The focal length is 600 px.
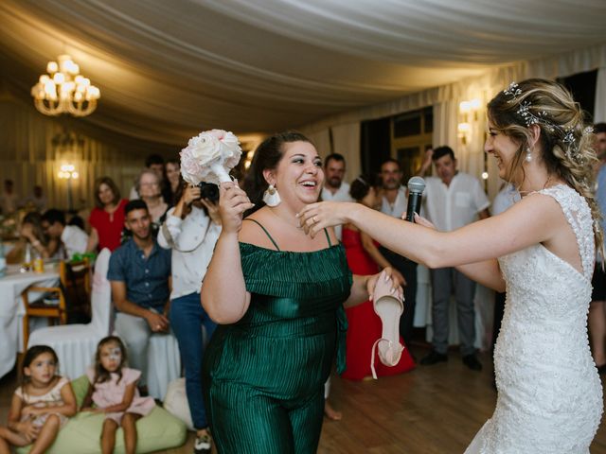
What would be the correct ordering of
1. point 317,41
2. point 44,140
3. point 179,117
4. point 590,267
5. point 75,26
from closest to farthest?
point 590,267 → point 317,41 → point 75,26 → point 179,117 → point 44,140

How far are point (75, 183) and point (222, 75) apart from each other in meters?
10.3

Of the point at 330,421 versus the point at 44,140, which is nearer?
the point at 330,421

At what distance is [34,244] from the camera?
6.27 meters

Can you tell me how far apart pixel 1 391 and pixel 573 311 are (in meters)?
4.40

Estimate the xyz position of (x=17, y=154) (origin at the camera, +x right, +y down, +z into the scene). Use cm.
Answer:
(-718, -182, 1497)

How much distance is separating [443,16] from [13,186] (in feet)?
43.3

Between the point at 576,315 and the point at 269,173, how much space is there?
1068 mm

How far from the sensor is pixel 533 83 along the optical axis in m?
1.64

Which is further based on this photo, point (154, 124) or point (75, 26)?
point (154, 124)

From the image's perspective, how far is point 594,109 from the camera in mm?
5406

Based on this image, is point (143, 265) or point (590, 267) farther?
point (143, 265)

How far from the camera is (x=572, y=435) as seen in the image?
5.39 feet

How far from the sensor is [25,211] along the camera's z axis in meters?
11.3

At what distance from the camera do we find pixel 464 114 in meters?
6.19

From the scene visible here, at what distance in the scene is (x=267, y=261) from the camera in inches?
72.0

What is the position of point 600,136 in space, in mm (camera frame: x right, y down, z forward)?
(2231, -677, 4461)

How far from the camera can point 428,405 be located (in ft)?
13.4

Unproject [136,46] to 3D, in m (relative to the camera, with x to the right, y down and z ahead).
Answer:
(-1.59, -1.73, 5.70)

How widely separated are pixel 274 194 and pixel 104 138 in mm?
12050

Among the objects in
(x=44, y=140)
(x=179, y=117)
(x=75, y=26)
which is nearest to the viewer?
(x=75, y=26)

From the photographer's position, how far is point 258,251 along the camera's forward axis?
72.6 inches

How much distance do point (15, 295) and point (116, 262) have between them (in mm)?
1315
